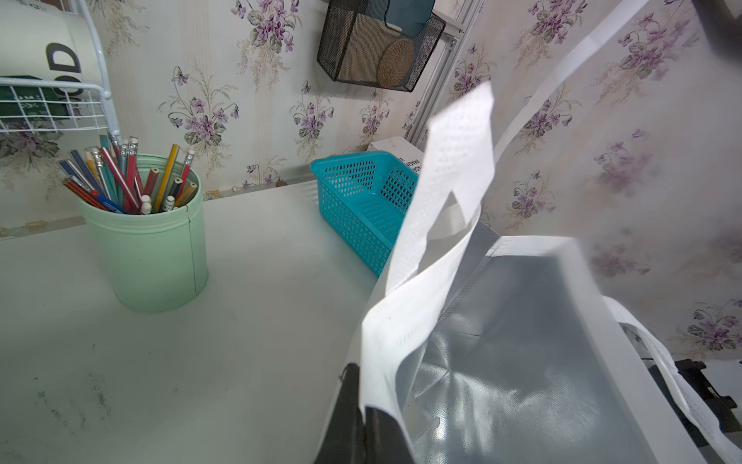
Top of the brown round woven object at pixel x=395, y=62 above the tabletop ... 13 in
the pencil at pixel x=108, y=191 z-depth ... 11 in
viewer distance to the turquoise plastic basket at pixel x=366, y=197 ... 27 in
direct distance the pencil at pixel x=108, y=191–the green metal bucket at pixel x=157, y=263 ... 3 in
